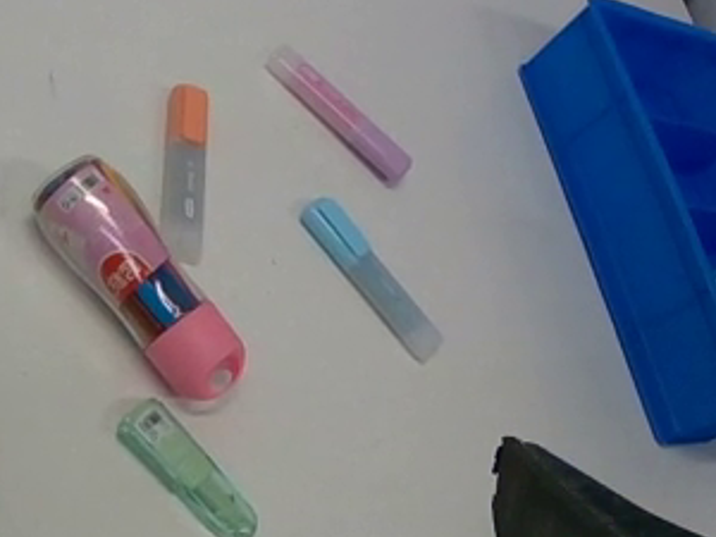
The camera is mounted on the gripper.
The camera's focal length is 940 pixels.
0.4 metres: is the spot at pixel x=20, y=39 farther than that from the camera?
yes
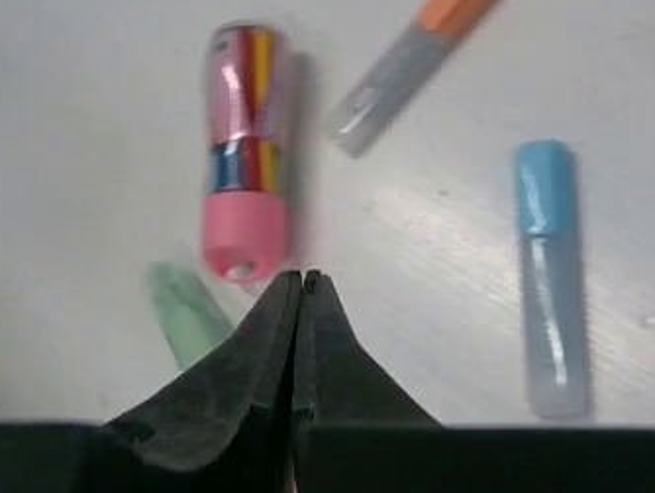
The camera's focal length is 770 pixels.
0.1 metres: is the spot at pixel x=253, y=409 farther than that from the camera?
no
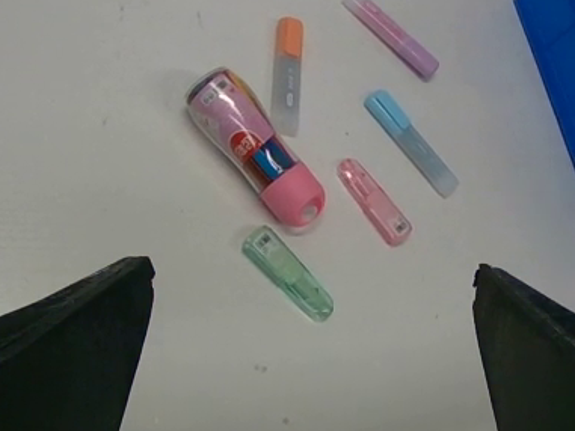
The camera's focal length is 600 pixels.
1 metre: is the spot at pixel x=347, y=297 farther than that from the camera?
no
